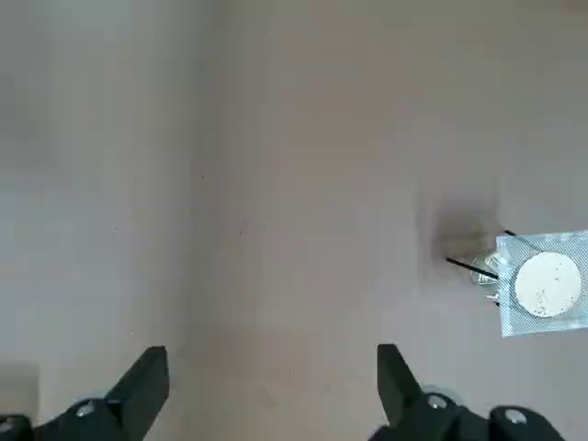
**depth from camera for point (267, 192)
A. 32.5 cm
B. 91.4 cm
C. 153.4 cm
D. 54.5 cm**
D

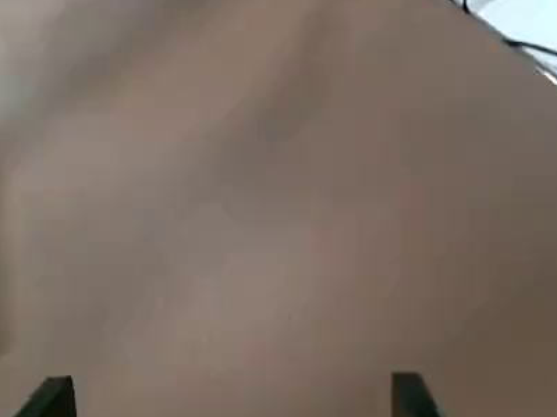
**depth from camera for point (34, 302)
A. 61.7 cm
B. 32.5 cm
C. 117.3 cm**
A

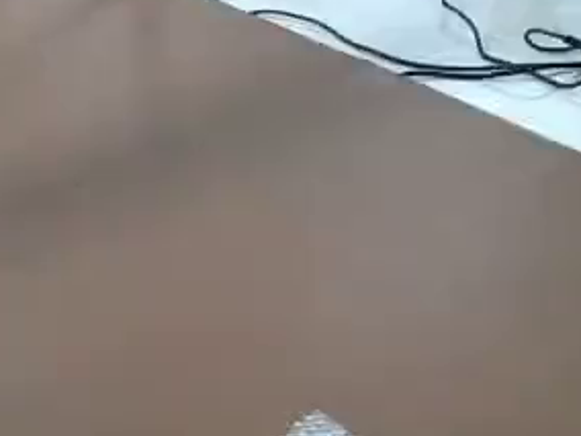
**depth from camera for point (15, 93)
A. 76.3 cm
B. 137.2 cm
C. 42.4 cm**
A

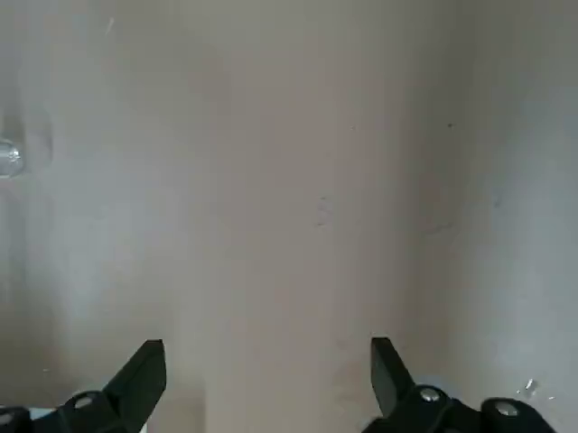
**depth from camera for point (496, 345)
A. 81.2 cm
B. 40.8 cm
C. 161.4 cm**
B

